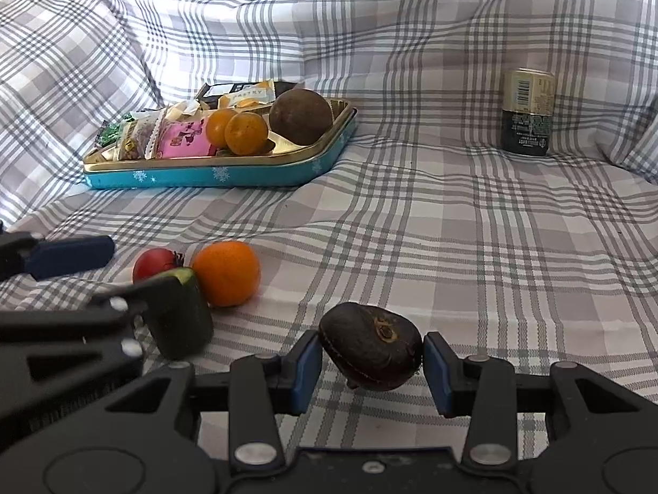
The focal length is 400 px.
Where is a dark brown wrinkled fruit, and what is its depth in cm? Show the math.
Location: (371, 353)
Edge pixels: (345, 302), (401, 384)
Span in pixels = √((401 - 345)² + (384 - 302)²) = 99 px
True span ≈ 3.5 cm
Depth = focal length × true span / span in pixels = 400 × 3.5 / 99 = 14.1 cm
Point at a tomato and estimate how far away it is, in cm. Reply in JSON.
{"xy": [151, 262], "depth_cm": 21.5}
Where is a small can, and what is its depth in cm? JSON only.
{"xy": [526, 112], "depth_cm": 39.3}
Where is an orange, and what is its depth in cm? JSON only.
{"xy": [226, 273], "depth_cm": 20.7}
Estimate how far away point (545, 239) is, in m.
0.27
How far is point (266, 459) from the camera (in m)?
0.06
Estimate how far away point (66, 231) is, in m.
0.29
